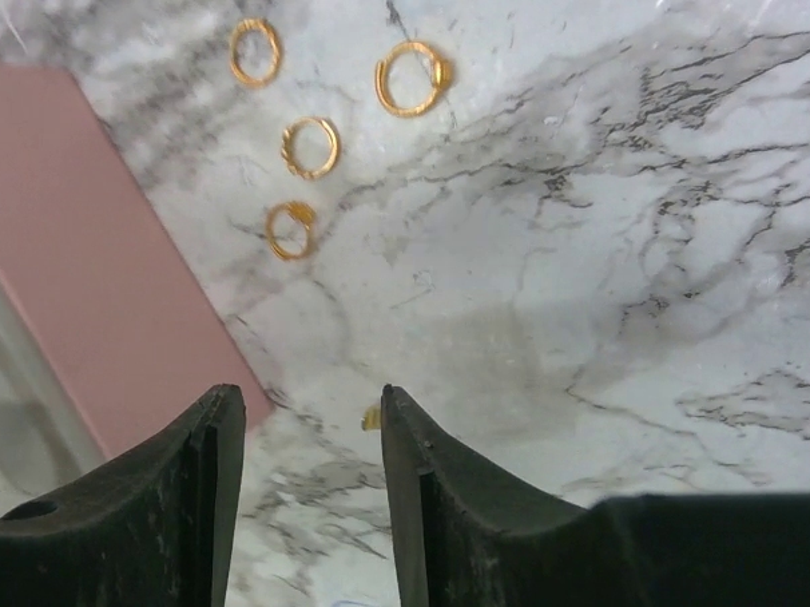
the marble seen at 600,266 lateral displacement relative to the gripper: Right: 86 millimeters.
remaining stroke from the jaw tips to the marble seen at 600,266: 42 millimeters.
